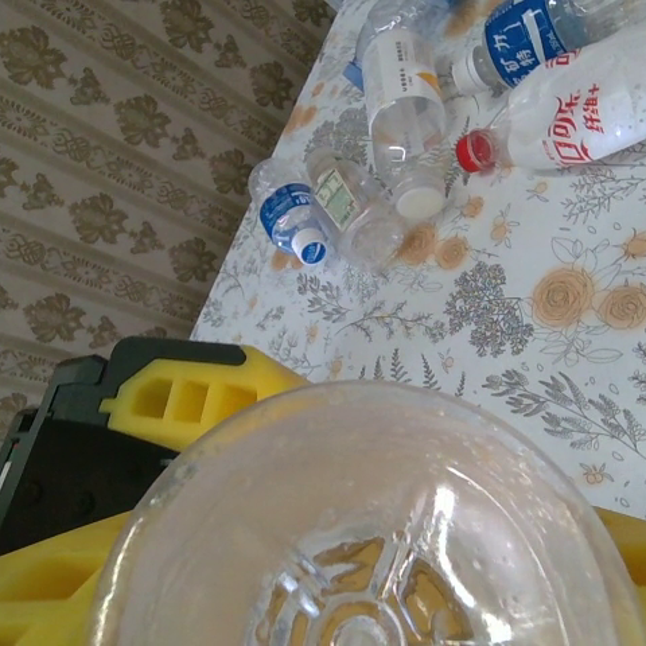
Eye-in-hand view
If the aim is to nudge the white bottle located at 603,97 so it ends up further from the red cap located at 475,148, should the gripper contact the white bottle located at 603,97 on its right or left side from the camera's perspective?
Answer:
Left.
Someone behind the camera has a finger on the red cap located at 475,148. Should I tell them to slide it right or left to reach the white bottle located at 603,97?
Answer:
Right.
